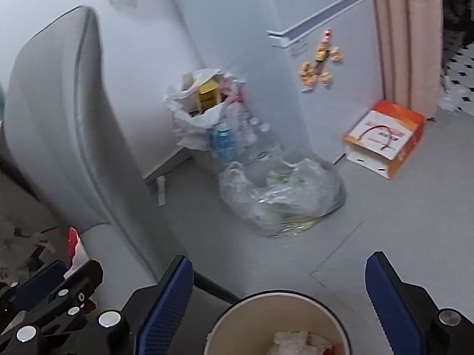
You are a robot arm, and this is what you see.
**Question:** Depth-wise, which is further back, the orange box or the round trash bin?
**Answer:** the orange box

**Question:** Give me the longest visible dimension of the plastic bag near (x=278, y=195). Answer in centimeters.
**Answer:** around 36.7cm

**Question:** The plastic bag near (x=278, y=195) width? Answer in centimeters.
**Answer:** around 26.0cm

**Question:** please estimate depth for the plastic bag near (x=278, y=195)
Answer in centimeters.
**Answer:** around 92.4cm

